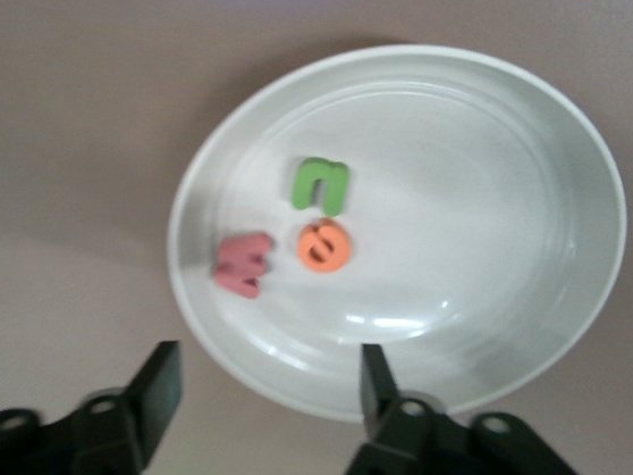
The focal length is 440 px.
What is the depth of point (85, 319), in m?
0.258
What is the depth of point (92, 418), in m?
0.108
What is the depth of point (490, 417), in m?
0.105
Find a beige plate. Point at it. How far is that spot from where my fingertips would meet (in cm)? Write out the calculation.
Where the fingertips would meet: at (273, 364), depth ≈ 16.4 cm
Beige plate: at (470, 191), depth ≈ 20.1 cm
Ahead = object depth - fingertip depth = 20.1 - 16.4 = 3.7 cm
Right of the fingertips ≈ 8.8 cm
Down from the fingertips ≈ -6.5 cm
Distance = √(ahead² + right² + down²) = √(3.7² + 8.8² + (-6.5)²) = 11.5 cm
